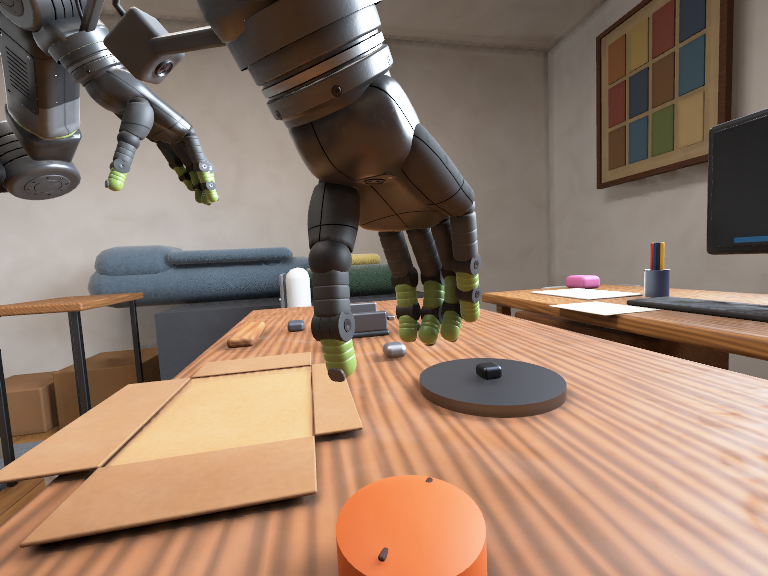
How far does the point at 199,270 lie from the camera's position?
241.3cm

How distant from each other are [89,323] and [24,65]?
10.098 feet

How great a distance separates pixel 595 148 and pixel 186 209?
3.439 meters

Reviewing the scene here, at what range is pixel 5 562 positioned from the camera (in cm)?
19.0

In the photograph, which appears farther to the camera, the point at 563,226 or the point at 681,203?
the point at 563,226

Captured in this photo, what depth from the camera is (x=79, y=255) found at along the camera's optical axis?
273.4cm

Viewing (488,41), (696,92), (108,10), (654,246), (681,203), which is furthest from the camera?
(488,41)

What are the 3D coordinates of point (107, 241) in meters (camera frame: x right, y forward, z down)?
(-2.167, 2.768, -0.364)

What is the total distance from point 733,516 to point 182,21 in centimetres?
385.1

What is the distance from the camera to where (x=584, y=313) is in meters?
1.051

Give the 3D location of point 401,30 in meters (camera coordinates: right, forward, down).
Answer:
(0.150, 3.035, -2.213)

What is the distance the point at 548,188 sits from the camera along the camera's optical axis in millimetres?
3569

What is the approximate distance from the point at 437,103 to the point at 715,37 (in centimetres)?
190.3

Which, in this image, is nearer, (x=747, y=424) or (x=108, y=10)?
(x=747, y=424)

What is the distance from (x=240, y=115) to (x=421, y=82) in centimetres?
162.1

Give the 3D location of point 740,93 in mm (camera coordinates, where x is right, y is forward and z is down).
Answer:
(2008, 1990, -1096)

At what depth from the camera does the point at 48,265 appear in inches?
106.08

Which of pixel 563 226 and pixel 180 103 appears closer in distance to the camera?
pixel 180 103

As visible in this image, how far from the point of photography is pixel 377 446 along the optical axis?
290mm

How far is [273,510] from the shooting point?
220 mm

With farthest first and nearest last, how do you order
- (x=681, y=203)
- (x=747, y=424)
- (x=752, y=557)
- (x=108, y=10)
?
(x=108, y=10), (x=681, y=203), (x=747, y=424), (x=752, y=557)

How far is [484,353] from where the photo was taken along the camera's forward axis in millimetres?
553

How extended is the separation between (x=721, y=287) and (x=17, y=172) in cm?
305.8
